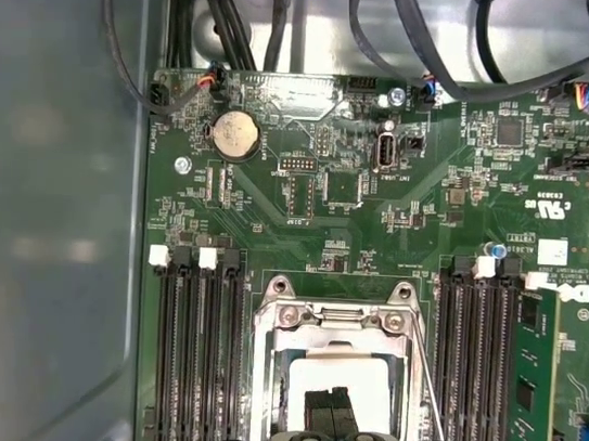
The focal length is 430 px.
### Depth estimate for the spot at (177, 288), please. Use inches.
Looks like 7.6 inches.

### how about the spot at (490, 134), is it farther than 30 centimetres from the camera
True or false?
false

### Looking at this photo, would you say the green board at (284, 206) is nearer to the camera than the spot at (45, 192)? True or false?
false

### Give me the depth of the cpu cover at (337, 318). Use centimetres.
I'd estimate 18.6 centimetres.

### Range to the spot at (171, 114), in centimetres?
The camera is 19.7 centimetres from the spot at (171, 114).

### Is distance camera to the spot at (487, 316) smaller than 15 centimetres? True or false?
false

